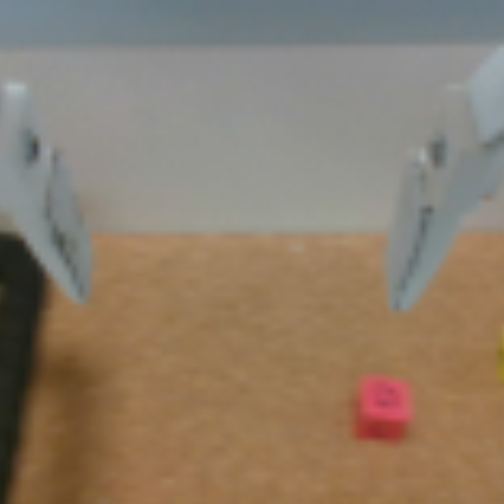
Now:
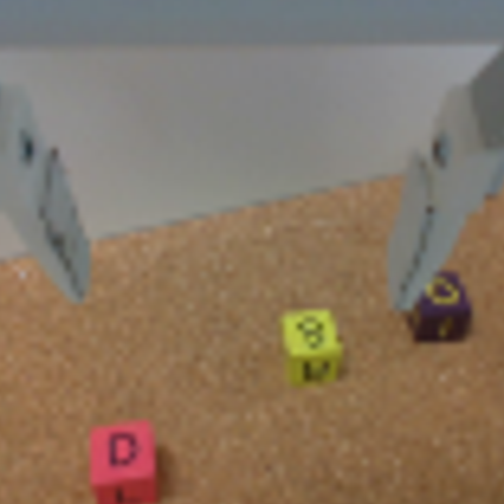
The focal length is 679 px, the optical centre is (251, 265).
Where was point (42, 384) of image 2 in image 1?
[303, 333]
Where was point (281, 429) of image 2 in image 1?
[487, 409]
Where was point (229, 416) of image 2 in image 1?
[446, 390]
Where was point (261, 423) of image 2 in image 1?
[472, 401]
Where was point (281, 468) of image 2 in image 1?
[487, 438]
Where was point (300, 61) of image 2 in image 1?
out of view
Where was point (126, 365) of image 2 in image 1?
[365, 332]
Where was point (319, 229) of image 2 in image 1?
out of view
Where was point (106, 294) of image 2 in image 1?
[349, 274]
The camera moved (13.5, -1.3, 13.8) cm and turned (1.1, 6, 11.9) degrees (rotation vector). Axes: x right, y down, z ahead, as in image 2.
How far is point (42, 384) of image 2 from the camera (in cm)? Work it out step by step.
In image 1: (303, 333)
Lens distortion: small
Without the rotation = (303, 333) rotated by (-1.1, -6, -11.9) degrees = (247, 341)
Parallax in x = 247 − 42 = 205 px
Pixels from centre = 247 − 251 = -4 px
Depth = (focal length × move right − pixels from centre × move ahead) / parallax = (679 × 13.5 − (-4) × 13.8) / 205 = (9166.5 − (-55.2)) / 205 = 9221.7 / 205 = 45.0 cm
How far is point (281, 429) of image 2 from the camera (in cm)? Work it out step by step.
In image 1: (487, 409)
Lens distortion: small
Without the rotation = (487, 409) rotated by (-1.1, -6, -11.9) degrees = (436, 375)
Parallax in x = 436 − 281 = 155 px
Pixels from centre = 436 − 251 = 185 px
Depth = (focal length × move right − pixels from centre × move ahead) / parallax = (679 × 13.5 − 185 × 13.8) / 155 = (9166.5 − 2553) / 155 = 6613.5 / 155 = 42.7 cm
